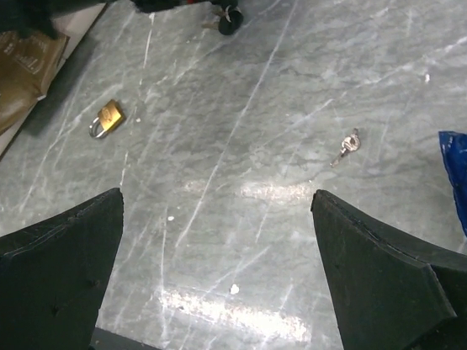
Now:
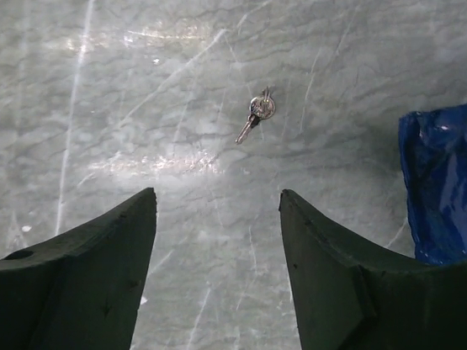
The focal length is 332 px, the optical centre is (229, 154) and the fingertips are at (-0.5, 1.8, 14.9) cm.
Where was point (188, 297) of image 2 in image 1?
[272, 291]
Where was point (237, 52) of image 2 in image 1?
[338, 111]
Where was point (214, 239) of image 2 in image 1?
[304, 239]
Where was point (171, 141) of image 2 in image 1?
[286, 163]
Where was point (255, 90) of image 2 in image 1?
[347, 134]
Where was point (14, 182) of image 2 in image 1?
[176, 184]
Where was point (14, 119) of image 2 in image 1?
[192, 144]
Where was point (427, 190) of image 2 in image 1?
out of view
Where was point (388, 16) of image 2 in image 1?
[437, 93]
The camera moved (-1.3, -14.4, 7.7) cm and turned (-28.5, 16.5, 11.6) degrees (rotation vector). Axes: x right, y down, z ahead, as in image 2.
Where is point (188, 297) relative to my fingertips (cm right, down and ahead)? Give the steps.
In image 1: (272, 291)
Lens distortion: small
Corrected for the turn = (272, 291) rotated by (28.5, -16.5, -11.6) degrees = (183, 118)
Parallax in y = 118 − 297 = -179 px
Pixels from centre = 118 − 154 = -36 px
Depth = (focal length × move down − pixels from centre × move ahead) / parallax = (332 × (-14.4) − (-36) × 7.7) / (-179) = (-4780.8 − (-277.2)) / (-179) = -4503.6 / (-179) = 25.2 cm
Right of the camera = (x − centre x) × depth / focal length = (188 − 229) × 25.2 / 332 = -3.1 cm
Down from the camera = (y − centre y) × depth / focal length = (297 − 154) × 25.2 / 332 = 10.9 cm
From the fingertips = (right, down, depth) − fingertips = (-3.1, 10.9, 25.2) − (-0.5, 1.8, 14.9) = (-2.6, 9.1, 10.3) cm
Between the fingers? no
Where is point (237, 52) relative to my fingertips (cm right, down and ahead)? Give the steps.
In image 1: (338, 111)
Lens distortion: small
Corrected for the turn = (338, 111) rotated by (28.5, -16.5, -11.6) degrees = (219, -95)
Parallax in y = -95 − 52 = -147 px
Pixels from centre = -95 − 154 = -249 px
Depth = (focal length × move down − pixels from centre × move ahead) / parallax = (332 × (-14.4) − (-249) × 7.7) / (-147) = (-4780.8 − (-1917.3)) / (-147) = -2863.5 / (-147) = 19.5 cm
Right of the camera = (x − centre x) × depth / focal length = (237 − 229) × 19.5 / 332 = 0.5 cm
Down from the camera = (y − centre y) × depth / focal length = (52 − 154) × 19.5 / 332 = -6.0 cm
From the fingertips = (right, down, depth) − fingertips = (0.5, -6.0, 19.5) − (-0.5, 1.8, 14.9) = (1.0, -7.8, 4.6) cm
Between the fingers? no
